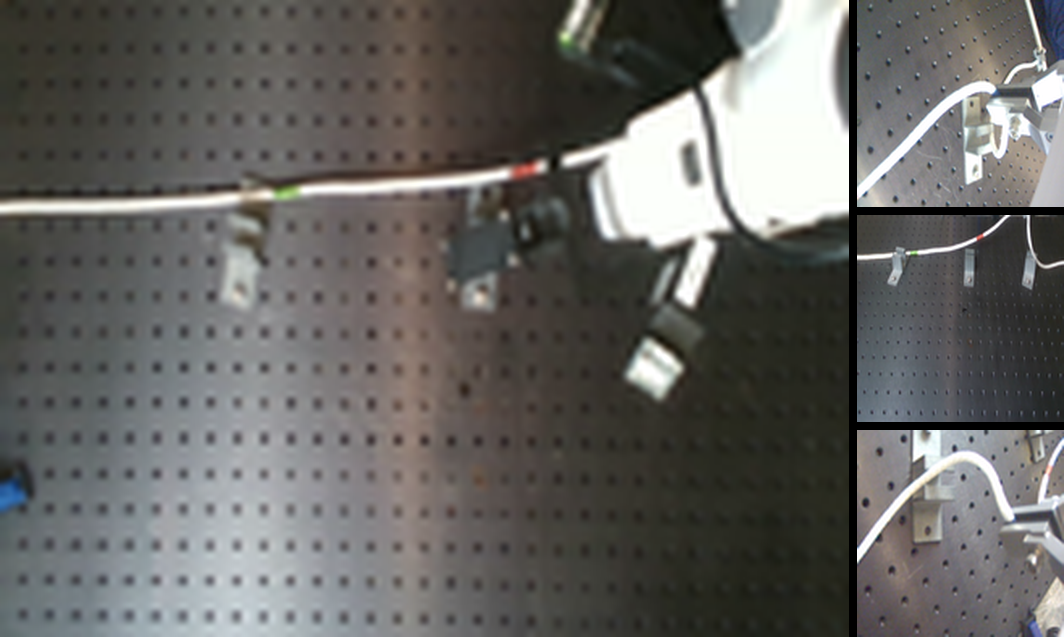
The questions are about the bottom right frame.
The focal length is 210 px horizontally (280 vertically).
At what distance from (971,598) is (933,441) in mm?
130

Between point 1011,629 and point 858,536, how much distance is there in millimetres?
212

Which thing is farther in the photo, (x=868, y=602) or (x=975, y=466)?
(x=975, y=466)

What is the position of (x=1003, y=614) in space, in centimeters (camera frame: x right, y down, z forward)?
(5.5, 7.8, 25.7)

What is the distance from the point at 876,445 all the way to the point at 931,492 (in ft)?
0.19

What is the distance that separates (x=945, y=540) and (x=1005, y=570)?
9.2 cm

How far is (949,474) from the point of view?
0.20 meters

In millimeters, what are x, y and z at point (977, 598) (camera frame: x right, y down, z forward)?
(20, 57, 240)

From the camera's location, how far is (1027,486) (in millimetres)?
282

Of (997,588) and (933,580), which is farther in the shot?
(997,588)

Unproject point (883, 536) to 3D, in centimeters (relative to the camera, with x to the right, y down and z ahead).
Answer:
(-6.4, 0.2, 16.8)

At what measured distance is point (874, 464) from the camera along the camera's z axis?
6.35 inches

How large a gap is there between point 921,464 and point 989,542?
0.359ft

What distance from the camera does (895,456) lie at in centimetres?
17.2

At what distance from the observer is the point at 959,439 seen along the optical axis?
210 mm

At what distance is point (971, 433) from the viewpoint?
8.62 inches

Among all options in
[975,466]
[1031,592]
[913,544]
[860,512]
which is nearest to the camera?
[860,512]

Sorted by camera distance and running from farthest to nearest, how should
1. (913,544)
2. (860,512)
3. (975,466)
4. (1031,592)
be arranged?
1. (1031,592)
2. (975,466)
3. (913,544)
4. (860,512)

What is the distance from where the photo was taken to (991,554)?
24.1cm

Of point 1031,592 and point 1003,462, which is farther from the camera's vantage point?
point 1031,592

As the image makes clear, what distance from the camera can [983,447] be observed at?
0.752 ft

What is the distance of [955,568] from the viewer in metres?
0.21

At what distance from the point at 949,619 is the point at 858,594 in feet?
0.31
